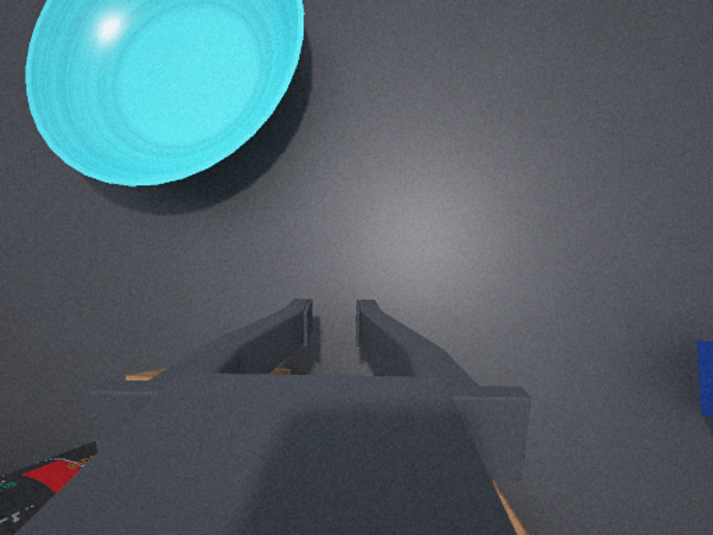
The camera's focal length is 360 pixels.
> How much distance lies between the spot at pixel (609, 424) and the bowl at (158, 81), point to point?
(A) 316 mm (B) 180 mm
A
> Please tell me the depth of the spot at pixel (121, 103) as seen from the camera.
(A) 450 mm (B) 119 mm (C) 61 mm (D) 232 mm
D
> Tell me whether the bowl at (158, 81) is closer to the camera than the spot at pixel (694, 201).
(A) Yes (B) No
B
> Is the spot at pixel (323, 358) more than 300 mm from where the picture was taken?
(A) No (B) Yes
A
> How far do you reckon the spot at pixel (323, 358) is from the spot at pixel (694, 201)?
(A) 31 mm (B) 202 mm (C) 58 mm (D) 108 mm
B
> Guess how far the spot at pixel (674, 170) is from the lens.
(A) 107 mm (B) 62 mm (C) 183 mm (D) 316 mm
C
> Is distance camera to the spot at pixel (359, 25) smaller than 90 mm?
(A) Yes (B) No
B
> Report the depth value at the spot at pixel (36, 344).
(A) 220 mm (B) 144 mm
A
